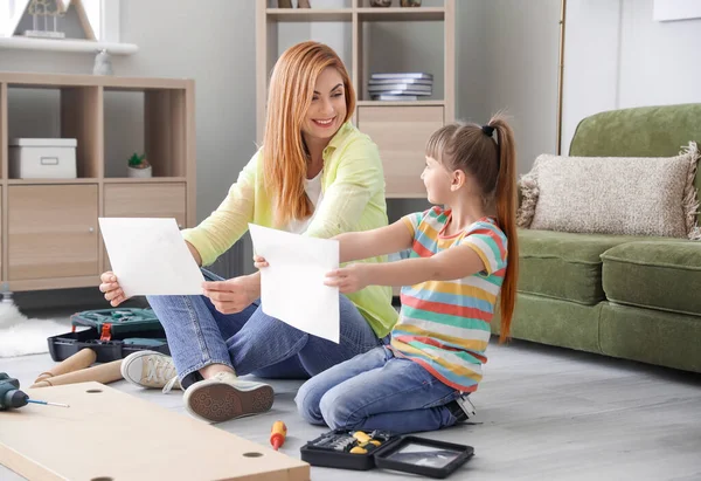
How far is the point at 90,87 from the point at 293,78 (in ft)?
5.92

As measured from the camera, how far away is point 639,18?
3752 mm

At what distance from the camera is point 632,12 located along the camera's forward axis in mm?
3779

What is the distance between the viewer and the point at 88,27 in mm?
4180

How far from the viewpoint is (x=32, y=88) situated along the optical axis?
4.04 metres

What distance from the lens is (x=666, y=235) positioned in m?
3.10

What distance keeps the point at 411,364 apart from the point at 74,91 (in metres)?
2.41

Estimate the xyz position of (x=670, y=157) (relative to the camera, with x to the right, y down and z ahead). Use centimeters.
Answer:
(101, -26, 322)

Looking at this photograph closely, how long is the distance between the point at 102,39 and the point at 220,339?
2.35 metres

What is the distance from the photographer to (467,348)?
2.08 meters

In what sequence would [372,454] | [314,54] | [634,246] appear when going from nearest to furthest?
[372,454], [314,54], [634,246]

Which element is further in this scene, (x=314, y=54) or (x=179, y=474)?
(x=314, y=54)

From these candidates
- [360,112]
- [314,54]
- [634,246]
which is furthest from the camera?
[360,112]

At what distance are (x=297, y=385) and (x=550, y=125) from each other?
79.3 inches

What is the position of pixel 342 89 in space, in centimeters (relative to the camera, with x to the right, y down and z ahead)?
(-2, -34, 231)

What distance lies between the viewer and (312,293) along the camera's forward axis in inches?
73.7

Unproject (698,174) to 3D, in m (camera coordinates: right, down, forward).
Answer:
(1.07, -0.20, 3.13)

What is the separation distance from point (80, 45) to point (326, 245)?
105 inches

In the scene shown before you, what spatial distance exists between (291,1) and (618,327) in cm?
211

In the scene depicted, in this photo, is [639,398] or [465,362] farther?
[639,398]

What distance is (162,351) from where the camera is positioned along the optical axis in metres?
2.83

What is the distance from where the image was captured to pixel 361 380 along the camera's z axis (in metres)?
2.06

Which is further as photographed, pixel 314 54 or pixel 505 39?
pixel 505 39
